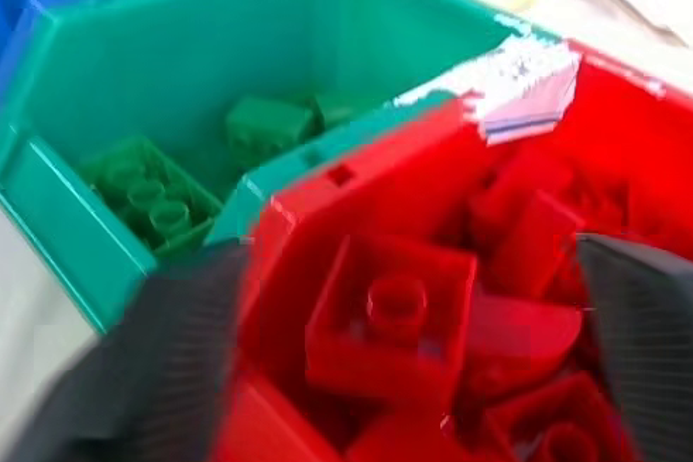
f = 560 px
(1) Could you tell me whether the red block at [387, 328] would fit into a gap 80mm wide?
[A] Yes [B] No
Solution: A
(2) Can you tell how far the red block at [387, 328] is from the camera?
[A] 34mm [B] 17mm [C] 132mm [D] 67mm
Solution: C
